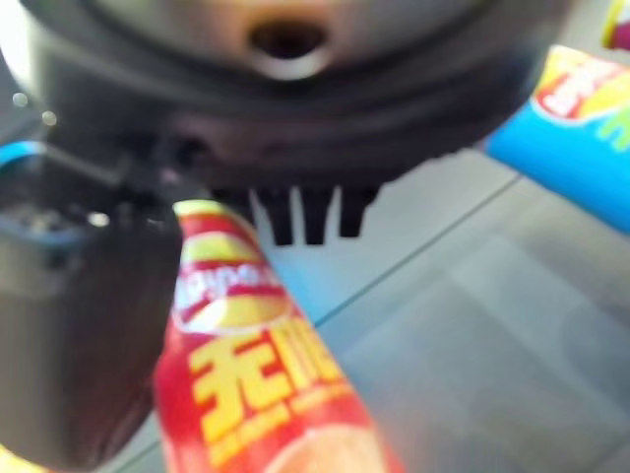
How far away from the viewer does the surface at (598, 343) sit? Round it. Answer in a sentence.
In camera coordinates, the surface at (598, 343) has a depth of 0.20 m.
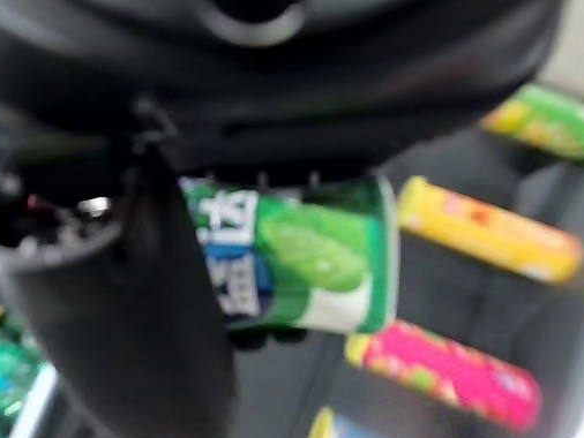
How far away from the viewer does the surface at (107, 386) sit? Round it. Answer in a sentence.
In camera coordinates, the surface at (107, 386) has a depth of 0.07 m.
